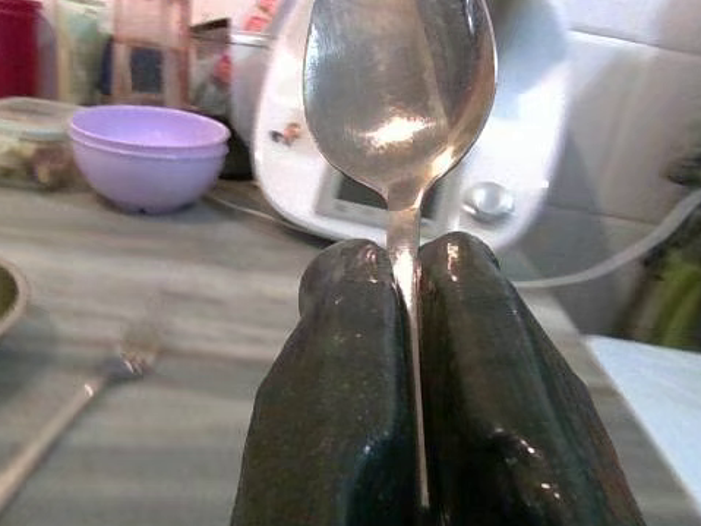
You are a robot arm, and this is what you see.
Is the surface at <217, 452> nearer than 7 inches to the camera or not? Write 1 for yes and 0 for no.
0
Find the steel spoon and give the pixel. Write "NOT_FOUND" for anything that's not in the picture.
<397, 40>
